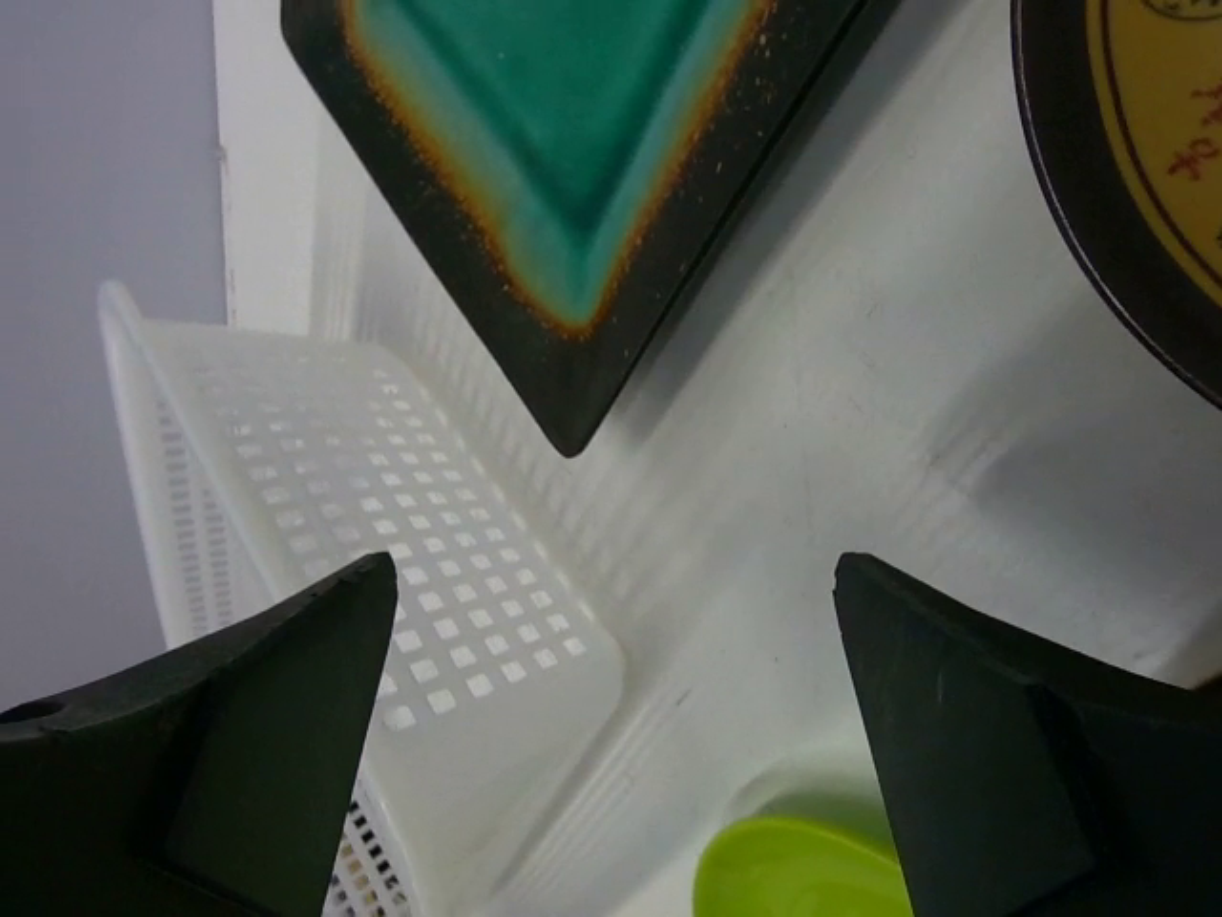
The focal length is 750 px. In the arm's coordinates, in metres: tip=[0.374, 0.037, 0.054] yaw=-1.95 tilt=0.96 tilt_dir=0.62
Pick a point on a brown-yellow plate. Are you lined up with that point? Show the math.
Brown-yellow plate: at (1127, 155)
Going straight down, the gripper lands at: (815, 492)
Gap right in the image ~ 0.057 m
Gap up in the image ~ 0.078 m
Image right, in the arm's axes = (cos(yaw), sin(yaw)) = (cos(-1.95), sin(-1.95)) = (-0.370, -0.929)
Image up, in the arm's axes = (-sin(yaw), cos(yaw)) = (0.929, -0.370)
Move = gap right * image right + gap up * image up = 0.057 * (-0.370, -0.929) + 0.078 * (0.929, -0.370) = (0.051, -0.082) m
Goal = tip + move = (0.374, 0.037) + (0.051, -0.082) = (0.425, -0.045) m
Length of the move = sqrt(0.051**2 + (-0.082)**2) = 0.097 m
Lined up (within 0.02 m)? 0.097 >= 0.02, so no
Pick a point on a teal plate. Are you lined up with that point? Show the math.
Teal plate: at (556, 134)
Going straight down, the gripper lands at: (815, 492)
Gap right in the image ~ -0.084 m
Gap up in the image ~ 0.085 m
Image right, in the arm's axes = (cos(yaw), sin(yaw)) = (cos(-1.95), sin(-1.95)) = (-0.370, -0.929)
Image up, in the arm's axes = (-sin(yaw), cos(yaw)) = (0.929, -0.370)
Move = gap right * image right + gap up * image up = -0.084 * (-0.370, -0.929) + 0.085 * (0.929, -0.370) = (0.110, 0.047) m
Goal = tip + move = (0.374, 0.037) + (0.110, 0.047) = (0.484, 0.084) m
Length of the move = sqrt(0.110**2 + 0.047**2) = 0.120 m
Lined up (within 0.02 m)? 0.120 >= 0.02, so no
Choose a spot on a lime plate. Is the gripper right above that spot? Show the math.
Lime plate: at (802, 870)
Going straight down, the gripper lands at: (815, 492)
Gap right in the image ~ 0.011 m
Gap up in the image ~ -0.119 m
Image right, in the arm's axes = (cos(yaw), sin(yaw)) = (cos(-1.95), sin(-1.95)) = (-0.370, -0.929)
Image up, in the arm's axes = (-sin(yaw), cos(yaw)) = (0.929, -0.370)
Move = gap right * image right + gap up * image up = 0.011 * (-0.370, -0.929) + (-0.119) * (0.929, -0.370) = (-0.115, 0.034) m
Goal = tip + move = (0.374, 0.037) + (-0.115, 0.034) = (0.259, 0.071) m
Length of the move = sqrt((-0.115)**2 + 0.034**2) = 0.120 m
Lined up (within 0.02 m)? 0.120 >= 0.02, so no
